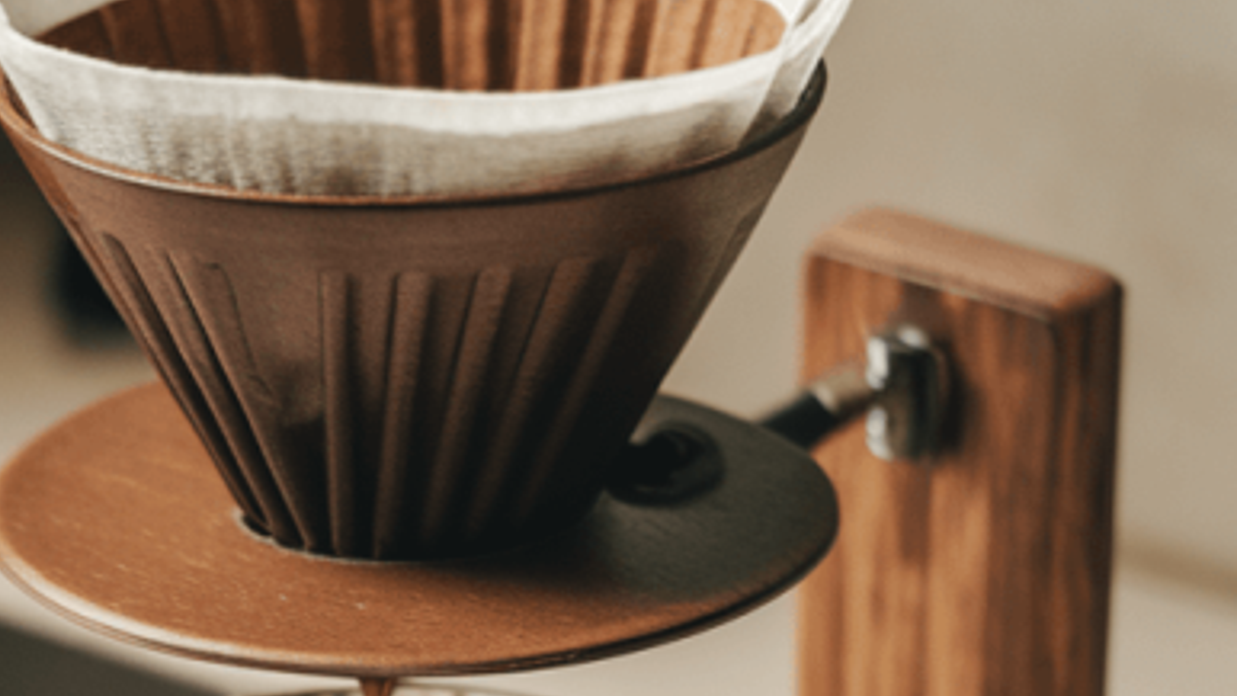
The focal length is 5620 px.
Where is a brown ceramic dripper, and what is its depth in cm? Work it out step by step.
Pixel: (418, 319)
Opposite edges: (142, 344), (719, 287)
Apparent size = sqrt((719 - 142)^2 + (344 - 287)^2) = 580 px
Physical size ≈ 7.4 cm
Depth = focal length * physical size / apparent size = 5620 * 7.4 / 580 = 71.7 cm
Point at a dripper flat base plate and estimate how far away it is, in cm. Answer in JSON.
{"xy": [389, 617], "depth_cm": 71.9}
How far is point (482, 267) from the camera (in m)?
0.703
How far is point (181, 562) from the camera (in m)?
0.736
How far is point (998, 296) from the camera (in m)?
0.836
